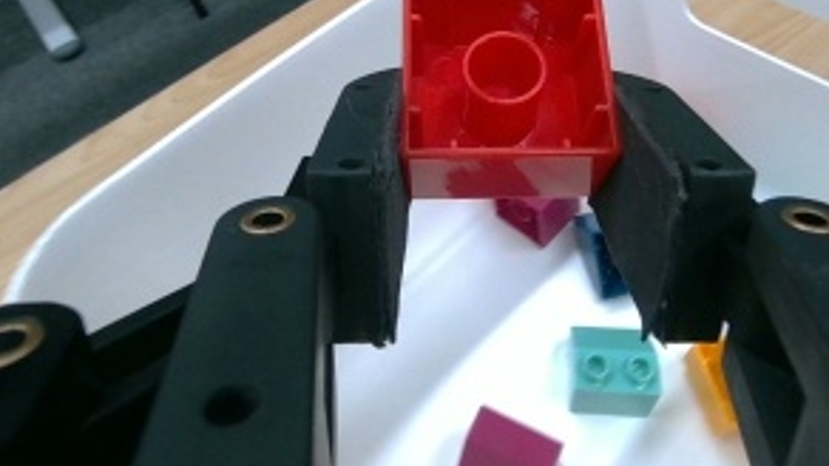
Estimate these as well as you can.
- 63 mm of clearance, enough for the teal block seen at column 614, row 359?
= Yes
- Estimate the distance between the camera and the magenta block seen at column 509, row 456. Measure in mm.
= 208
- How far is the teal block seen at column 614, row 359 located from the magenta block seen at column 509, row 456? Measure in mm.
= 54
